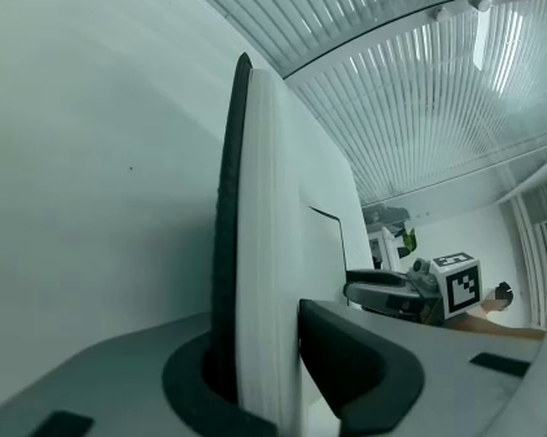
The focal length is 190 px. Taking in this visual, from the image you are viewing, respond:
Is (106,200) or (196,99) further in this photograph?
(196,99)

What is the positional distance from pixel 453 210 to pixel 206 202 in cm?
284.0

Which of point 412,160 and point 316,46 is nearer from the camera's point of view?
point 316,46

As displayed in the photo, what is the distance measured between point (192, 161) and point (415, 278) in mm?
320

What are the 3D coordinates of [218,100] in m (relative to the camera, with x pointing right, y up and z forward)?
(-0.062, 0.127, 0.189)

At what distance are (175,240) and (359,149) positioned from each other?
717 millimetres

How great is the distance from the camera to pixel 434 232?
2.461 m

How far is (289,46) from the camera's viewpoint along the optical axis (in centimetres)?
28.9

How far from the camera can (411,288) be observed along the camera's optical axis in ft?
0.746

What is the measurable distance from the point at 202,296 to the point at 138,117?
136 mm

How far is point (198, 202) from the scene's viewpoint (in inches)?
5.85

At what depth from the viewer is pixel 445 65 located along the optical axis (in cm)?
30.2

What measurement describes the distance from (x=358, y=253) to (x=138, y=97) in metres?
0.531

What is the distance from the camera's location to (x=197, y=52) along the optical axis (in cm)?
17.5

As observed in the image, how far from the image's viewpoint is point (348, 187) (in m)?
0.576

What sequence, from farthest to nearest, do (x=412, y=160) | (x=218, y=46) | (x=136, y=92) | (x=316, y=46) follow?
(x=412, y=160), (x=316, y=46), (x=218, y=46), (x=136, y=92)

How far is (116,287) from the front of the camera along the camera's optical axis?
8.9 cm

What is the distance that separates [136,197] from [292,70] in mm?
392

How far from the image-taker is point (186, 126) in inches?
5.93

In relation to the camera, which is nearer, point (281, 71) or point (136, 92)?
point (136, 92)

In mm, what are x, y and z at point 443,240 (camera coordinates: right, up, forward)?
(2606, -372, 2386)

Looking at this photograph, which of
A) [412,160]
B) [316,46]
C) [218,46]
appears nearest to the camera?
[218,46]

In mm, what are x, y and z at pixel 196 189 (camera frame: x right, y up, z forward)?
(-61, 22, 149)
